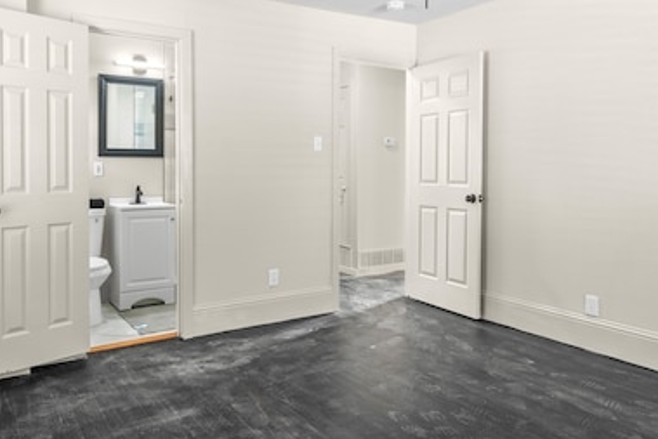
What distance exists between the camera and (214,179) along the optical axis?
389 cm

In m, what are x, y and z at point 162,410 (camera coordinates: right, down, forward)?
(-0.80, 0.91, 2.74)

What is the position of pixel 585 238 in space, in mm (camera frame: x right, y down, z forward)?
(1671, 114, 3696)

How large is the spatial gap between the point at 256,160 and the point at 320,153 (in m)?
0.56

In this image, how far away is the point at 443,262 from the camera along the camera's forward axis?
4.56m

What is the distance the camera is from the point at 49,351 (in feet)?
10.5

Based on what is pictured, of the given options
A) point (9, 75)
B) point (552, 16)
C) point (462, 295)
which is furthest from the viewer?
point (462, 295)

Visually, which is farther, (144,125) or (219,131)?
(144,125)

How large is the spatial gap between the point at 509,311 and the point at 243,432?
2.38m

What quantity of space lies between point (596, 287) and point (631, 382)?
26.1 inches

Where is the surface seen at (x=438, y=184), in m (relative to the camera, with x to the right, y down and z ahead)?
(0.89, -0.29, 4.58)

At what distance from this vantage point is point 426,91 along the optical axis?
4.63m

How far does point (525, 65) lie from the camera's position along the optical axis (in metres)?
3.96

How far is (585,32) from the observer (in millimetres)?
3566

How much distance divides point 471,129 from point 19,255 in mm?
3154

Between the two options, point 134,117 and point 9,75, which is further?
point 134,117

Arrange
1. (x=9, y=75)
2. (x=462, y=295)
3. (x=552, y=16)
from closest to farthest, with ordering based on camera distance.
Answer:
1. (x=9, y=75)
2. (x=552, y=16)
3. (x=462, y=295)

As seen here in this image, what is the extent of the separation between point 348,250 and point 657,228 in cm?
323

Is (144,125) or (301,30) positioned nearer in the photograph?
(301,30)

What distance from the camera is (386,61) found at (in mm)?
4665

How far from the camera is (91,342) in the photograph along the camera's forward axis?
12.2 feet

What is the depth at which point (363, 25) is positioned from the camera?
14.8ft

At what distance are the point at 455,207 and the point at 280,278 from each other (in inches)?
58.1
